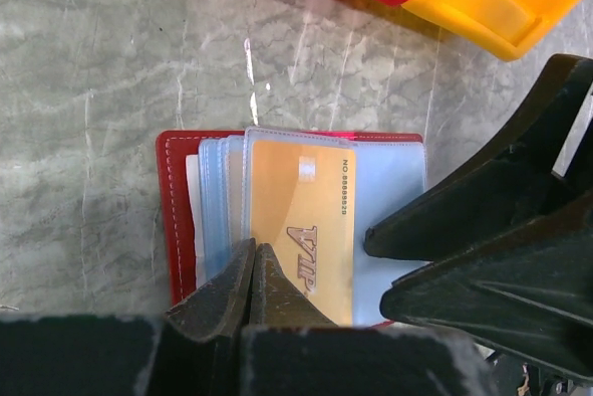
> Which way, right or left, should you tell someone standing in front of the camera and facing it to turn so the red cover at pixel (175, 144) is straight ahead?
right
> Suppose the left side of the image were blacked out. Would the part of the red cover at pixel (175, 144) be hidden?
yes
